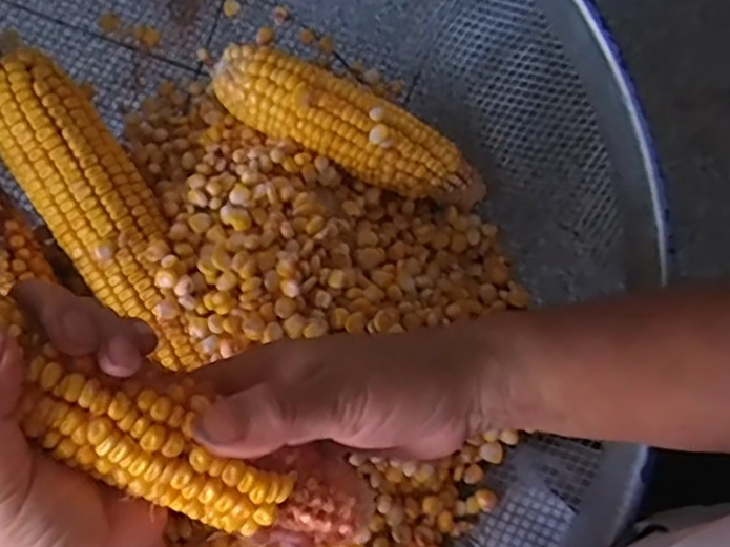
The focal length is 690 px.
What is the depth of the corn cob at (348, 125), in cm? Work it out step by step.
Edges: (214, 64), (484, 191)
True size ≈ 16.5 cm
Size in the image = sqrt((484 - 214)^2 + (191 - 64)^2) = 298 px
Depth = focal length * true size / size in the image = 690 * 16.5 / 298 = 38.2 cm
